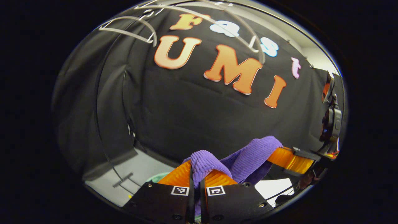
At what distance from the camera does the point at (225, 58) appear? -> Around 548 mm.
How far from the point at (145, 88) is the point at (213, 129)? -> roughly 666 mm
What's the distance to the point at (117, 112) from the camera position? -> Around 597 mm.
Give me the range from the camera to the point at (173, 77). -> About 648 mm from the camera.
So how far away from us is the point at (164, 42) in this picture? -> It's 537 mm away.
What's the depth to the point at (224, 123)? -> Close to 695 mm.
Estimate the real-world distance between the point at (225, 58) and the point at (224, 123). -> Somewhere around 517 mm.
What is the distance between the point at (173, 77) and the point at (164, 42), measured point to point? -> I'd say 347 mm.
